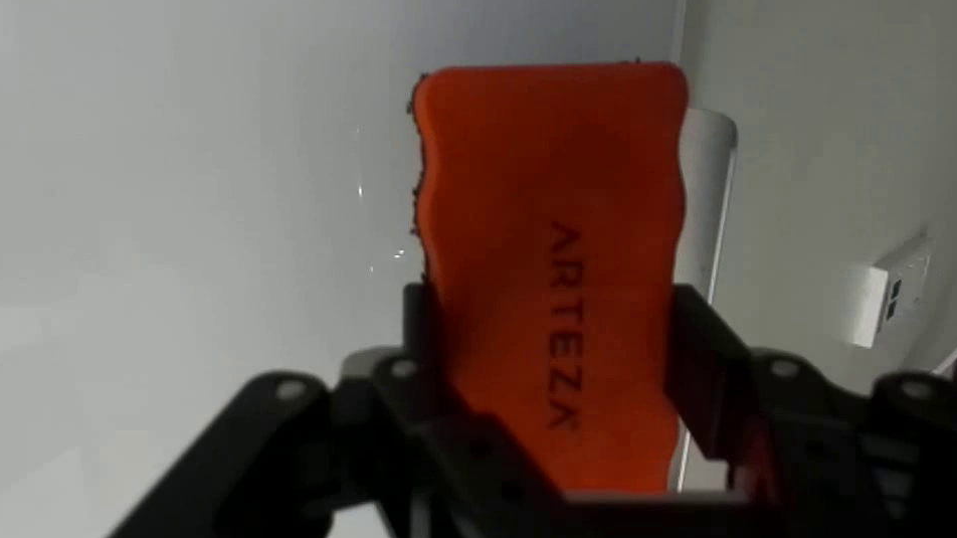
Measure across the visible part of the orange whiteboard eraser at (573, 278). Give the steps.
Physical size: about 5.2 cm
Endpoints: (428, 278), (672, 278)
Apparent size = 672 - 428 = 244 px
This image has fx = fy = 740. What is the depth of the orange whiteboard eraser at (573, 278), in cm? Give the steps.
Depth = focal length * physical size / apparent size = 740 * 5.2 / 244 = 15.8 cm
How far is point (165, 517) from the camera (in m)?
0.09
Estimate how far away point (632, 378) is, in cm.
16.0
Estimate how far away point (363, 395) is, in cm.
12.4
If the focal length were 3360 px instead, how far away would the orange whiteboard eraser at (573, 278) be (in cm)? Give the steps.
Depth = focal length * physical size / apparent size = 3360 * 5.2 / 244 = 71.6 cm
